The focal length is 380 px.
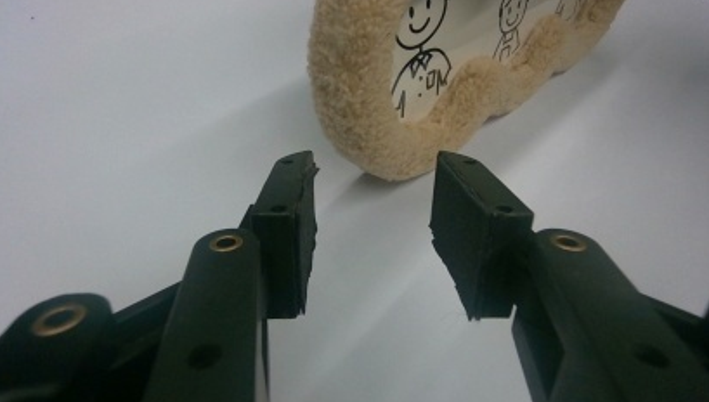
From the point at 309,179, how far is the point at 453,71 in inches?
5.06

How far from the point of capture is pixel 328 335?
0.150 m

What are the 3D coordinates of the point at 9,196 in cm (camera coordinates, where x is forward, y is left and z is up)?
(16.5, 15.4, 0.2)

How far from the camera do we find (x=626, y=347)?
5.1 cm

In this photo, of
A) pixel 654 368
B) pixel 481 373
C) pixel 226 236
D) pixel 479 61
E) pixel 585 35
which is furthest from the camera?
pixel 585 35

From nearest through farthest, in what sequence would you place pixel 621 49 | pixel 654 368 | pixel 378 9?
1. pixel 654 368
2. pixel 378 9
3. pixel 621 49

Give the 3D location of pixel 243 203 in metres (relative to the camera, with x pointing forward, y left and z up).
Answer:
(0.181, 0.054, -0.001)

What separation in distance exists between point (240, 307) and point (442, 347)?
0.380 ft

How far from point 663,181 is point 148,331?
0.290m

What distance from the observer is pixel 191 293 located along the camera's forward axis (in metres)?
0.064

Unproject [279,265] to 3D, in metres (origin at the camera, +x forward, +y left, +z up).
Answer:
(0.084, 0.017, -0.015)

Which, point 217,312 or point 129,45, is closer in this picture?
point 217,312

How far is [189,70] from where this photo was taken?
0.235 metres

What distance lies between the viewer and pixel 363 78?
13.1 centimetres

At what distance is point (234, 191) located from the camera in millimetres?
185

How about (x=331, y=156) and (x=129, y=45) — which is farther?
(x=129, y=45)

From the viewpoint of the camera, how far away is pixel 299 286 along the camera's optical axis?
8.6 centimetres

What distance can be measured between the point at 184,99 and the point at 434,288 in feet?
0.573

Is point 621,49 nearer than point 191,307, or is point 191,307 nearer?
point 191,307

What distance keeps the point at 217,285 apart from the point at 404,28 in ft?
0.420

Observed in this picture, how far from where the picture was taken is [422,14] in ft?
0.508

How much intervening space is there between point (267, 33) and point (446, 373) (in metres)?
0.248

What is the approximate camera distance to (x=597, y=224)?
0.207 m
